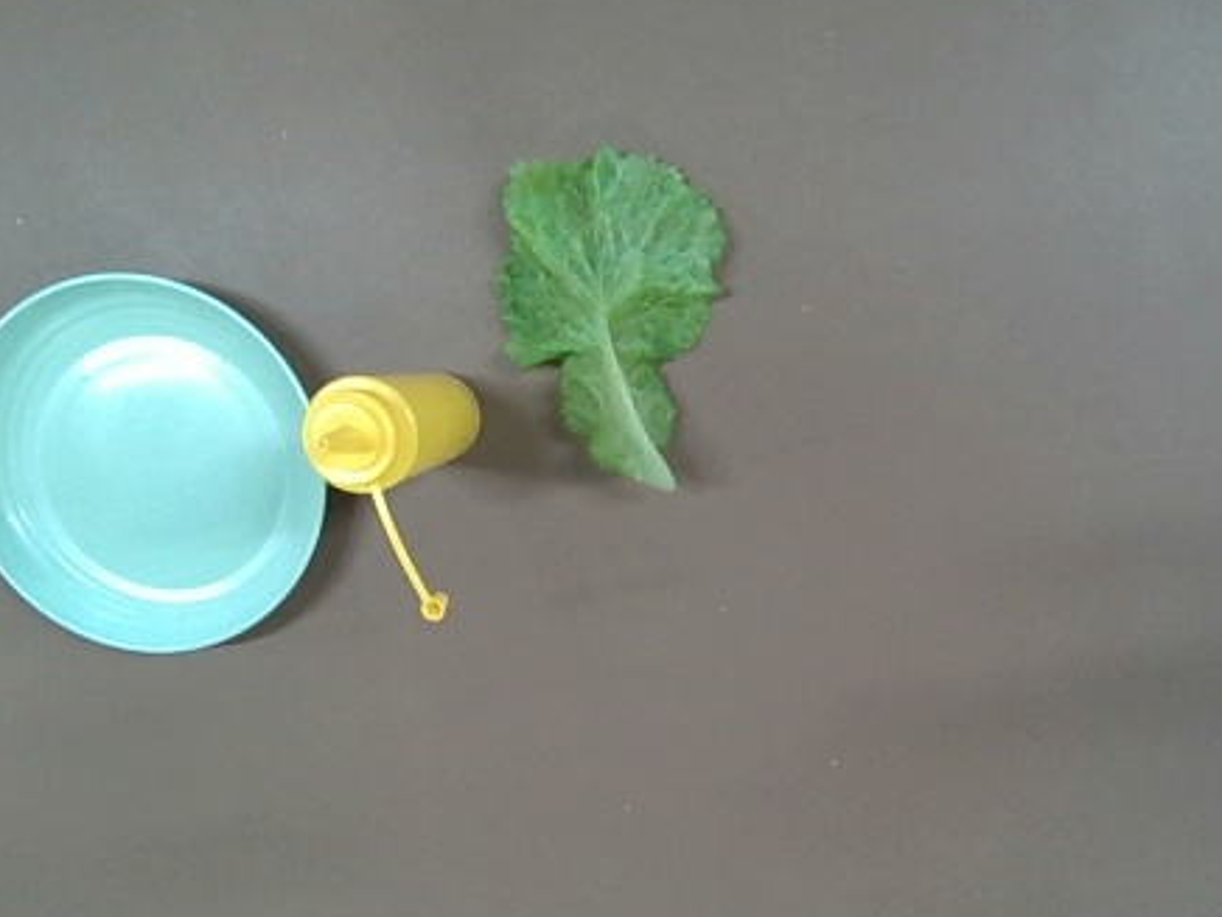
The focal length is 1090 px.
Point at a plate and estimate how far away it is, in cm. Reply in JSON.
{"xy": [141, 492], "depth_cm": 58.4}
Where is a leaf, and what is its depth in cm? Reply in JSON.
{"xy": [606, 279], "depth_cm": 54.0}
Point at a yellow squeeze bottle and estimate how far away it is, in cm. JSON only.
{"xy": [376, 433], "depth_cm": 42.9}
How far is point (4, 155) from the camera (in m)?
0.553
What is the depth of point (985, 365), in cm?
56.3
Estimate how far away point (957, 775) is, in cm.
61.5
